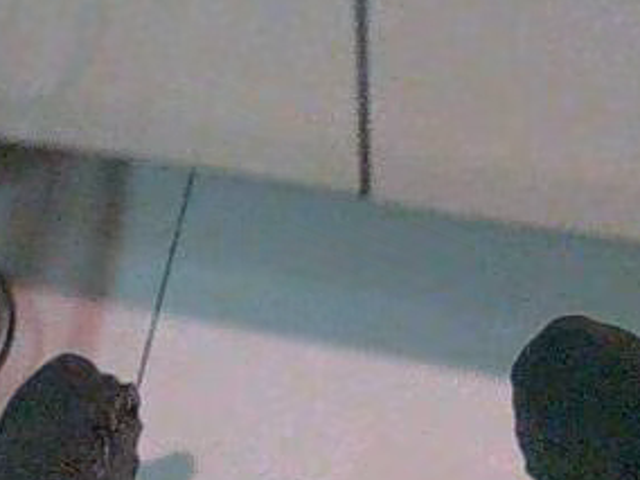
- camera proximity the pale tiled floor at [282, 463] vs the point at [372, 104]: the point at [372, 104]
